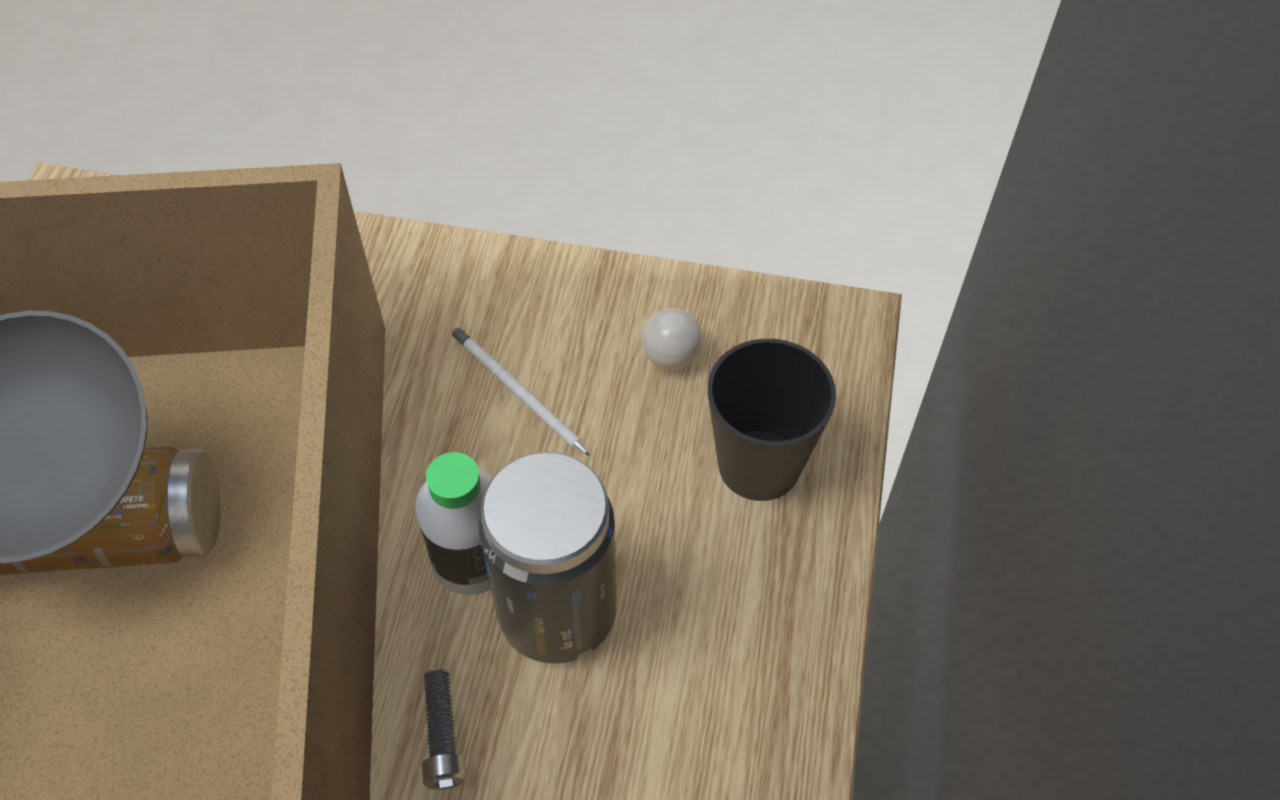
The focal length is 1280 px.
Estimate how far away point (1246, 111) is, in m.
0.382
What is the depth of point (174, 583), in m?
0.809
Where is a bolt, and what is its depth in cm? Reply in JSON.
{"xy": [441, 735], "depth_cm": 74.1}
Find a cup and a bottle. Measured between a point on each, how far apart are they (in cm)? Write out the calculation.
Cup: at (767, 409), depth ≈ 85.5 cm
Bottle: at (454, 522), depth ≈ 74.1 cm
Offset across the image ≈ 20.3 cm
Depth offset = 85.5 - 74.1 = 11.4 cm
Straight-line distance = sqrt(offset across the image^2 + depth offset^2) = sqrt(20.3^2 + 11.4^2) = 23.3 cm
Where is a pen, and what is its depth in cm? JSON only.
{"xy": [519, 390], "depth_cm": 88.5}
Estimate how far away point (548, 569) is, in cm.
67.6
